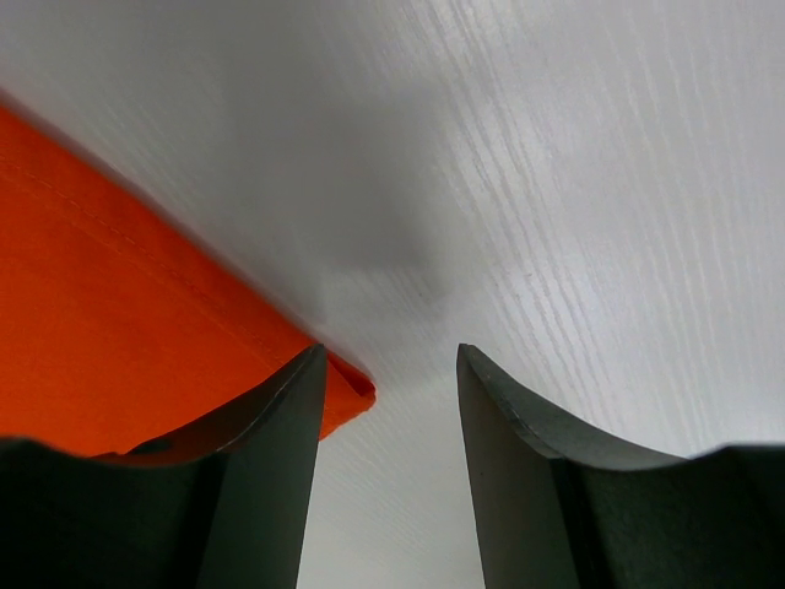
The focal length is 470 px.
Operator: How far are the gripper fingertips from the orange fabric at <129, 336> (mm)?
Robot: 87
